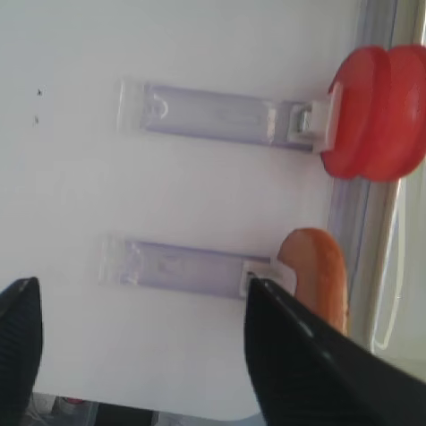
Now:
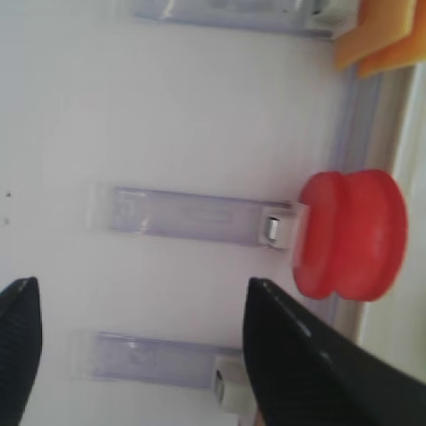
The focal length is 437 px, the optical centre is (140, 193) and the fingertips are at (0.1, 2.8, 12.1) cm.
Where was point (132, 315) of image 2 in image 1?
[159, 220]
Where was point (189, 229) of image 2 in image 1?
[219, 130]
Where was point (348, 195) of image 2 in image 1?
[387, 69]
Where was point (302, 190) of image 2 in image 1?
[336, 72]
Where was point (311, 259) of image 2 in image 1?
[344, 142]
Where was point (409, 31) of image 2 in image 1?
out of view
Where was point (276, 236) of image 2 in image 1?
[308, 126]
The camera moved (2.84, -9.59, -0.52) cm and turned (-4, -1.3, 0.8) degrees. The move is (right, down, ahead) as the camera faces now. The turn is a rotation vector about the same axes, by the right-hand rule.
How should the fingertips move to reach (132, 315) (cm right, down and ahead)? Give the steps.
Same point in image 1: (159, 220)
Lens distortion: small
Without the rotation = (159, 220) rotated by (4, 1.3, -0.8) degrees = (169, 189)
Disparity in y = 189 - 315 = -126 px
Pixels from centre = 189 - 193 = -4 px
Depth = (focal length * move down - pixels from centre * move ahead) / disparity = (437 * (-9.59) - (-4) * (-0.52)) / (-126) = (-4190.83 - 2.08) / (-126) = -4192.91 / (-126) = 33.3 cm
Right of the camera = (x - centre x) * depth / focal length = (132 - 140) * 33.3 / 437 = -0.6 cm
Down from the camera = (y - centre y) * depth / focal length = (315 - 193) * 33.3 / 437 = 9.3 cm
From the fingertips = (right, down, depth) - fingertips = (-0.6, 9.3, 33.3) - (0.1, 2.8, 12.1) = (-0.7, 6.5, 21.2) cm
Is that point where the fingertips would close? no
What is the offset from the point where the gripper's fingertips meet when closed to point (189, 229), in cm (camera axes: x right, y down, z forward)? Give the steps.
Same point in image 1: (219, 130)
Lens distortion: small
Without the rotation = (219, 130) rotated by (4, 1.3, -0.8) degrees = (229, 97)
Disparity in y = 97 - 229 = -132 px
Pixels from centre = 97 - 193 = -96 px
Depth = (focal length * move down - pixels from centre * move ahead) / disparity = (437 * (-9.59) - (-96) * (-0.52)) / (-132) = (-4190.83 - 49.92) / (-132) = -4240.75 / (-132) = 32.1 cm
Right of the camera = (x - centre x) * depth / focal length = (189 - 140) * 32.1 / 437 = 3.6 cm
Down from the camera = (y - centre y) * depth / focal length = (229 - 193) * 32.1 / 437 = 2.6 cm
From the fingertips = (right, down, depth) - fingertips = (3.6, 2.6, 32.1) - (0.1, 2.8, 12.1) = (3.5, -0.2, 20.0) cm
Is that point where the fingertips would close? no
